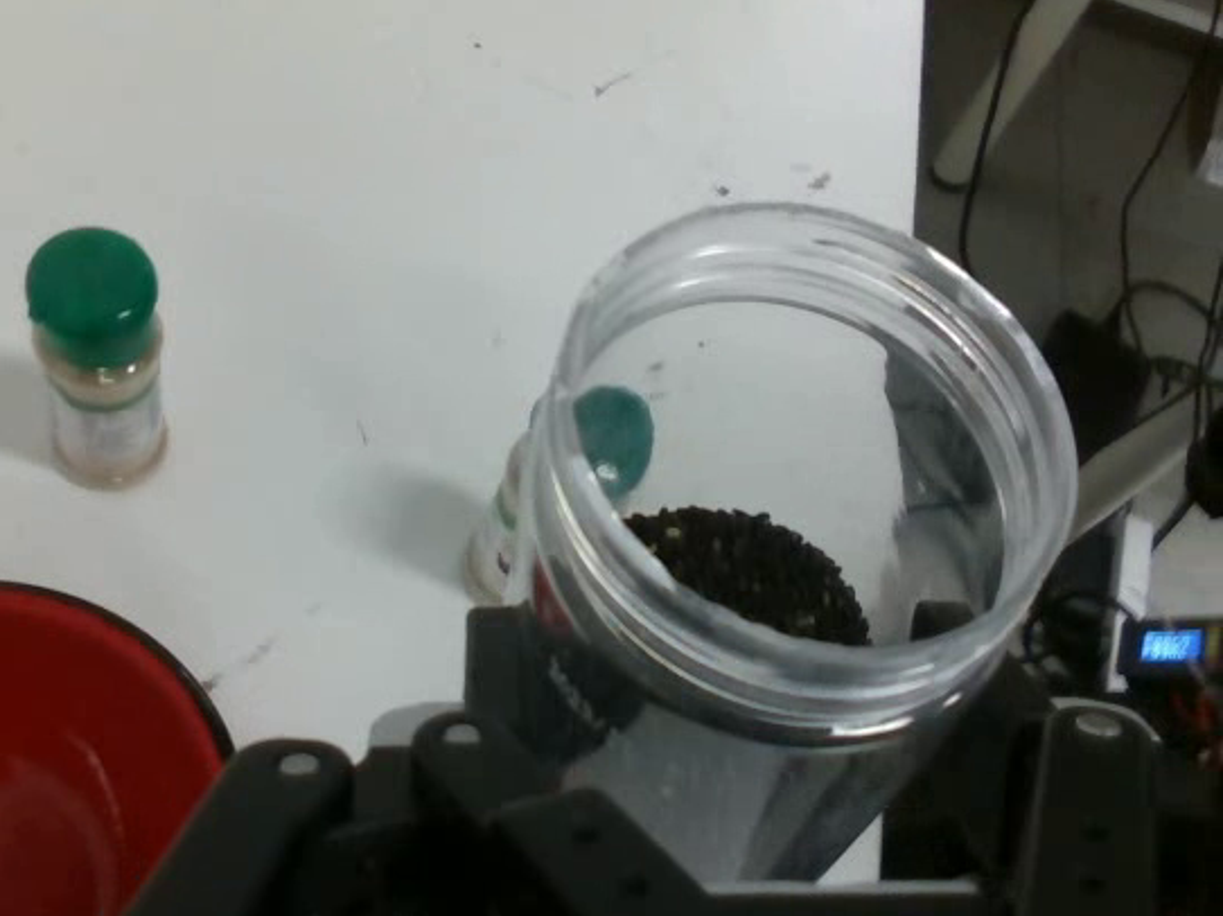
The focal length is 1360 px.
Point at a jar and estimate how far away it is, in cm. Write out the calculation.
Location: (91, 287)
Endpoints: (41, 362), (158, 352)
Apparent span = sqrt((158 - 41)^2 + (362 - 352)^2) = 117 px
Actual span ≈ 3.4 cm
Distance = focal length * actual span / apparent span = 1360 * 3.4 / 117 = 39.5 cm
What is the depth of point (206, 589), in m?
0.463
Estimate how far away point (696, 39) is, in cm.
62.6
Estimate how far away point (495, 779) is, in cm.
13.6
